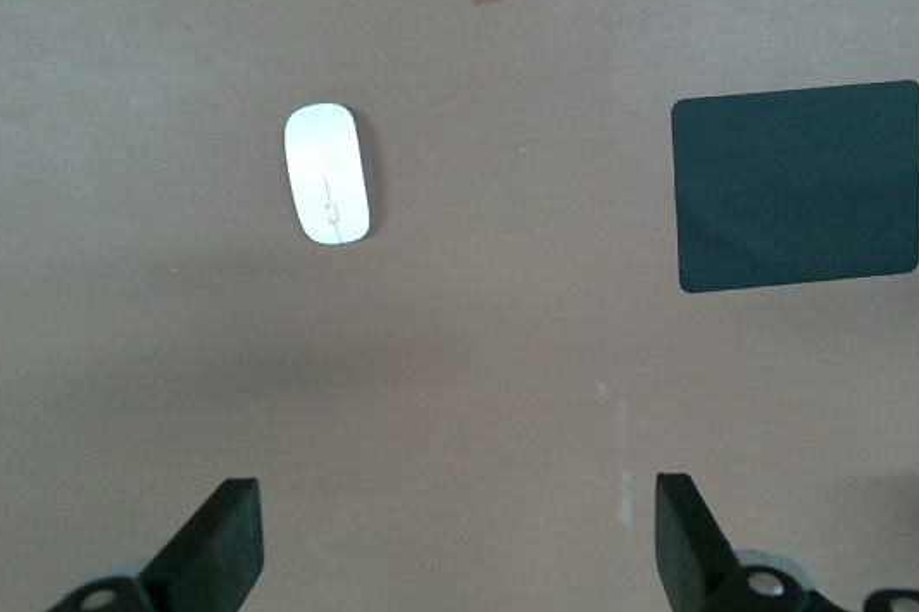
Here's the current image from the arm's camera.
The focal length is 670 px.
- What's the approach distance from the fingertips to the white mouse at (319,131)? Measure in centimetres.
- 38.0 centimetres
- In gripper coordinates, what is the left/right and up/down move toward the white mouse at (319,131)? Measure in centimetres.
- left: 13.7 centimetres; up: 11.2 centimetres
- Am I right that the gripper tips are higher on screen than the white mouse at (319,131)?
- no
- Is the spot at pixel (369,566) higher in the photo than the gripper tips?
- no
